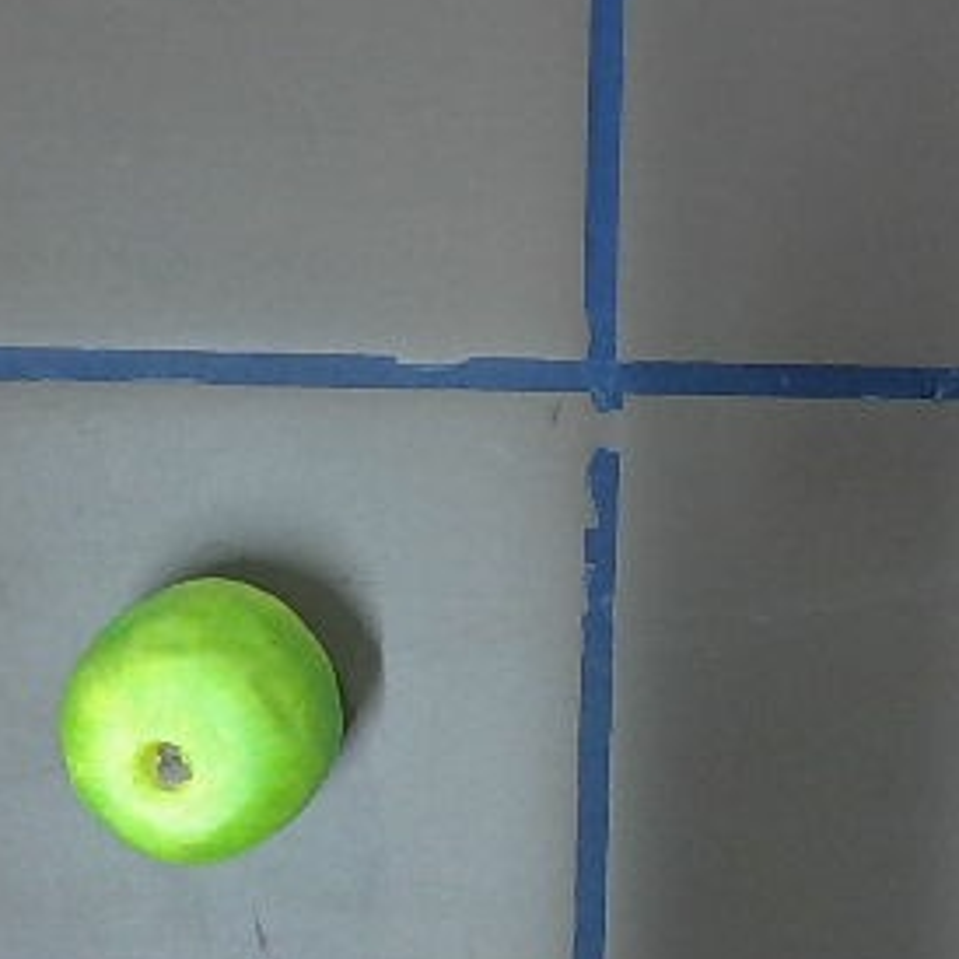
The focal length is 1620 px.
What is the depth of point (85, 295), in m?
0.493
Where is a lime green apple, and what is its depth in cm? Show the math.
Pixel: (201, 722)
Edge pixels: (99, 824), (302, 621)
Size in pixels = sqrt((302 - 99)^2 + (824 - 621)^2) = 287 px
Actual size: about 8.0 cm
Depth = focal length * actual size / size in pixels = 1620 * 8.0 / 287 = 45.2 cm
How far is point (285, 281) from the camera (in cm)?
49.1
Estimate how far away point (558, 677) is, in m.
0.509
